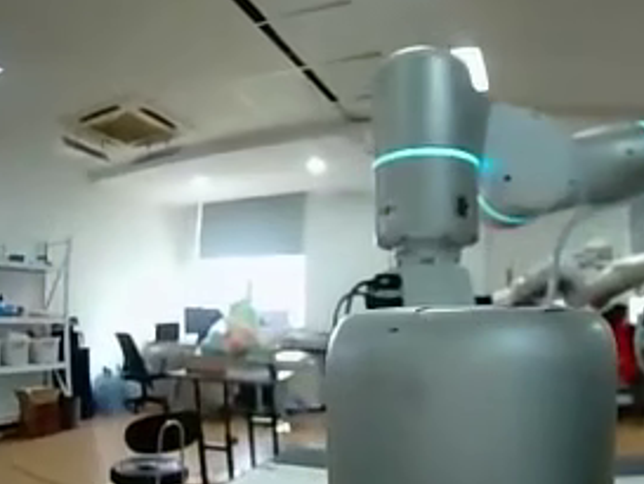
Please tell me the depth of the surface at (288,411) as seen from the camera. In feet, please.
17.4 ft
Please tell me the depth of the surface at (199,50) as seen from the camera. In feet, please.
10.1 ft
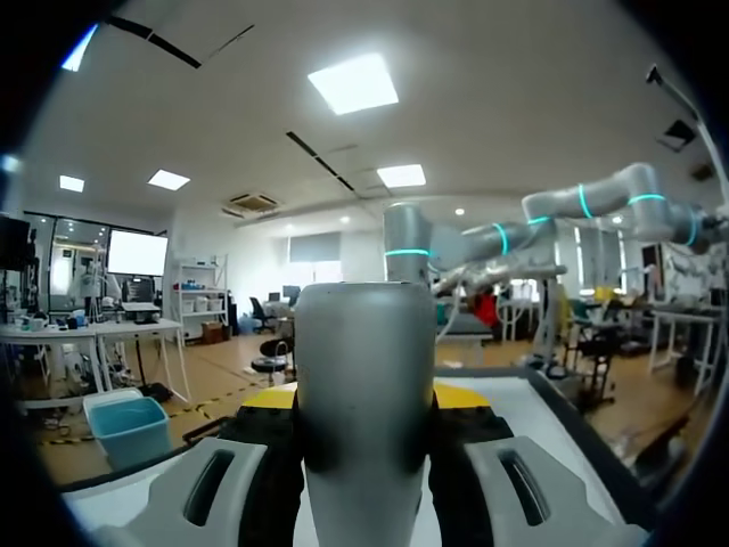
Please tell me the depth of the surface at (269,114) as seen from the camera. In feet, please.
5.7 ft
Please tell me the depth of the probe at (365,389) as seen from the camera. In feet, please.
0.2 ft
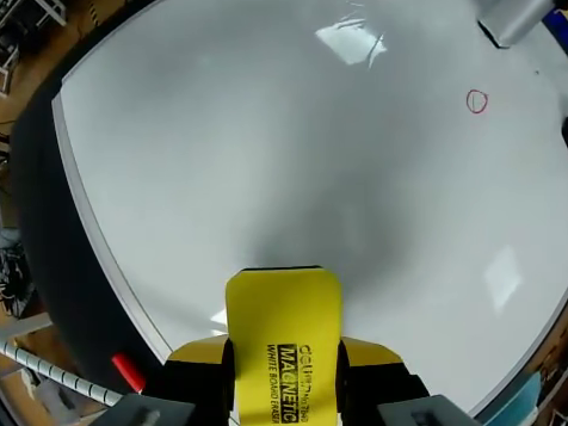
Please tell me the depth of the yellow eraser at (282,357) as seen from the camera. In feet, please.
0.3 ft
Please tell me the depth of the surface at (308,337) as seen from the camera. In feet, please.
0.3 ft
